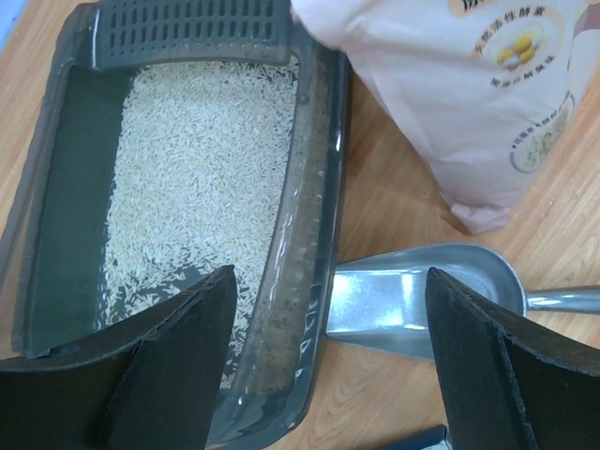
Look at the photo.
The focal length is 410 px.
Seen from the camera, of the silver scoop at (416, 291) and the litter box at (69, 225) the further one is the litter box.
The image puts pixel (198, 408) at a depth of 10.9cm.
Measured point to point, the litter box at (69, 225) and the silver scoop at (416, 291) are 30.4cm apart.
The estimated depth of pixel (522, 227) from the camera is 28.7cm.
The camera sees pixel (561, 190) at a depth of 28.0cm.
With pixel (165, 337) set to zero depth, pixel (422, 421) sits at 21.0cm.
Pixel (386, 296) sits 29.3cm from the camera.
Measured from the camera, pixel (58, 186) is 36.0cm away.
